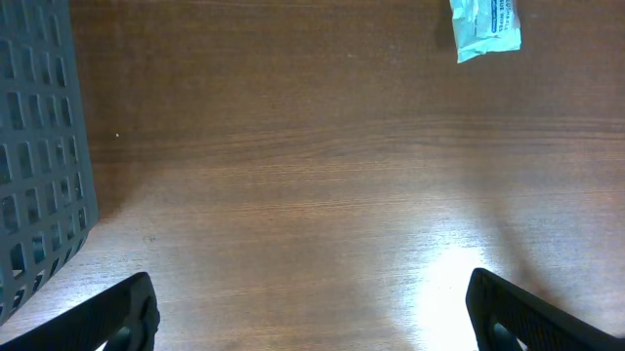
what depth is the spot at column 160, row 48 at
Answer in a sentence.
Along the camera's viewing axis, the spot at column 160, row 48 is 347 millimeters out.
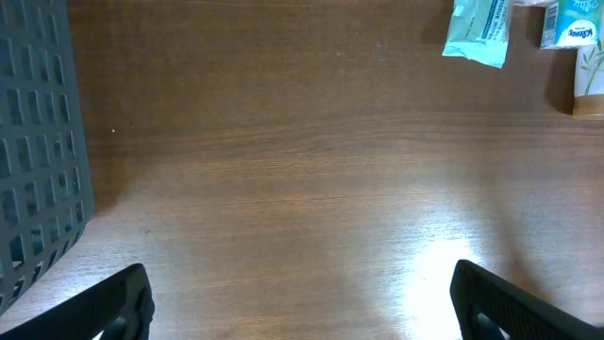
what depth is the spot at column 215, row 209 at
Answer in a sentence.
Along the camera's viewing axis, the spot at column 215, row 209 is 386 millimeters out.
